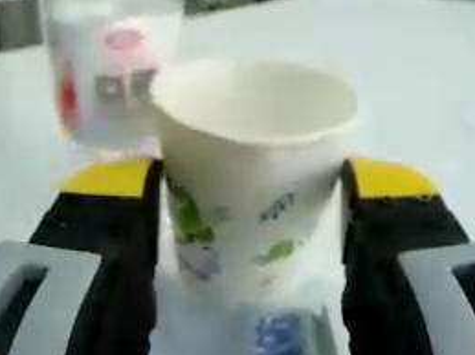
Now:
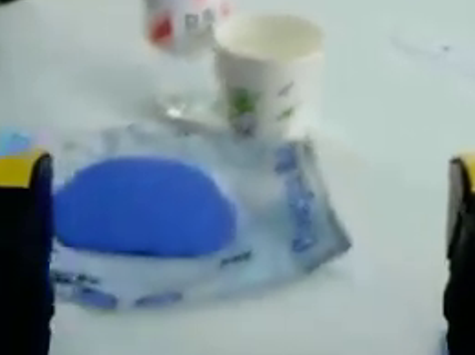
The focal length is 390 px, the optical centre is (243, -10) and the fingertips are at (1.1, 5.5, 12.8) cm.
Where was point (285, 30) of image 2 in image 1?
[286, 88]
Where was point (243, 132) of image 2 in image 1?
[195, 275]
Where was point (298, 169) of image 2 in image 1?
out of view
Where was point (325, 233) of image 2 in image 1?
out of view
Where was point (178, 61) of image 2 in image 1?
[96, 150]
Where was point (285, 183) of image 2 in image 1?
out of view
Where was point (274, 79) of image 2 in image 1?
[254, 184]
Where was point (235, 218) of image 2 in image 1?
out of view
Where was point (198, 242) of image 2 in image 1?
out of view
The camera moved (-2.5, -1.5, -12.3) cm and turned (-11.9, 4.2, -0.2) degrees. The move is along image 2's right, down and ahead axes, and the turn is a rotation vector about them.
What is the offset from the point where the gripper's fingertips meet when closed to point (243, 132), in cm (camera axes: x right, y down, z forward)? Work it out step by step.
Same point in image 1: (195, 275)
Lens distortion: large, but it has little effect on this depth
With the camera's turn undone = (195, 275) rotated by (11.9, -4.2, 0.2) degrees = (172, 168)
Disparity in x = 172 − 243 = -71 px
Pixels from centre = 172 − 243 = -71 px
Depth = (focal length × move right − pixels from centre × move ahead) ÷ disparity = (390 × (-2.5) − (-71) × (-12.3)) ÷ (-71) = (-975 − 873.3) ÷ (-71) = -1848.3 ÷ (-71) = 26.0 cm
Right of the camera ≈ -0.1 cm
Down from the camera ≈ 10.0 cm
Offset = (right, down, depth) − fingertips = (-0.1, 10.0, 26.0) − (1.1, 5.5, 12.8) = (-1.2, 4.5, 13.2) cm
If I closed now, would that point be between the fingertips? no
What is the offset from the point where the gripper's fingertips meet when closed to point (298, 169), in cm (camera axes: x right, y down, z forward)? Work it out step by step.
Same point in image 1: out of view, so can't triangulate
Depth by eye ≈ 22.0 cm
Right of the camera ≈ 3.3 cm
Down from the camera ≈ 11.0 cm
Offset = (right, down, depth) − fingertips = (3.3, 11.0, 22.0) − (1.1, 5.5, 12.8) = (2.2, 5.5, 9.2) cm
If I closed now, would that point be between the fingertips? no
